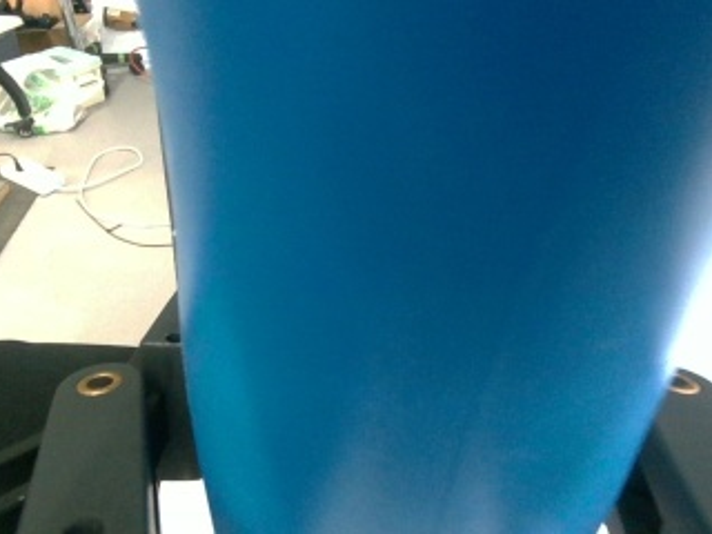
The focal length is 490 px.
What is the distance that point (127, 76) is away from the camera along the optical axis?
2.61 meters

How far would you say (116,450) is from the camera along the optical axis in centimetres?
6.0

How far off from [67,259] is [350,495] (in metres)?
1.60

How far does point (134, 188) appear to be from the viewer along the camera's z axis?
66.98 inches

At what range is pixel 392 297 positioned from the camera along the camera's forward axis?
47mm

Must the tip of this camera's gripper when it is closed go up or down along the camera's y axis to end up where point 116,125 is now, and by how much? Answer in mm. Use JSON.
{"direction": "up", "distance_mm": 654}

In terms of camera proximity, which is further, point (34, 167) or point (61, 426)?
point (34, 167)

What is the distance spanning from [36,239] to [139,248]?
36.5 centimetres

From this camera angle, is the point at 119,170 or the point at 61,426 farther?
the point at 119,170

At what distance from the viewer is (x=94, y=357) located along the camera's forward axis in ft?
1.34

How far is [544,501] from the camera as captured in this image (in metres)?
0.06

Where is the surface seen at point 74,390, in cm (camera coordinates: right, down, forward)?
(-4.3, 1.9, 7.0)

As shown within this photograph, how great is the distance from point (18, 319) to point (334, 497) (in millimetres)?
1459

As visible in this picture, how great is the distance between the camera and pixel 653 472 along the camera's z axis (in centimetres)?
6.7

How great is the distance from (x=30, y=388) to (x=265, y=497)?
404mm

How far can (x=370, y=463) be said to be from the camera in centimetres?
5.7

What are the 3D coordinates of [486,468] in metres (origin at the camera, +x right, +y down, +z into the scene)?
(0.015, 0.023, 0.058)

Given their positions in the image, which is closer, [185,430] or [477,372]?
[477,372]

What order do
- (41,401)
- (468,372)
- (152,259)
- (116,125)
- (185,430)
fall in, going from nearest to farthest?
(468,372), (185,430), (41,401), (152,259), (116,125)

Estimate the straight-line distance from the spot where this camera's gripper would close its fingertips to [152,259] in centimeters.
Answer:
142.1

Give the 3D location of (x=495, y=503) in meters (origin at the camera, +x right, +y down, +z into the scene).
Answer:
(0.017, 0.029, 0.061)

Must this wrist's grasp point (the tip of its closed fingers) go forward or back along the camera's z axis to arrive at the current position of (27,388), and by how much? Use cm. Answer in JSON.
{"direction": "forward", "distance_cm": 25.7}

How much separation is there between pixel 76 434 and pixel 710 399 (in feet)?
0.29

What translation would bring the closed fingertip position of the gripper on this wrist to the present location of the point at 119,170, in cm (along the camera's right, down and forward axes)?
(-92.2, -38.4, 169.3)

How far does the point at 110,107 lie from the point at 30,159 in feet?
1.75

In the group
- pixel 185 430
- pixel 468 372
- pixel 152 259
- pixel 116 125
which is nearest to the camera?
pixel 468 372

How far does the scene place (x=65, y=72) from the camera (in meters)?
2.11
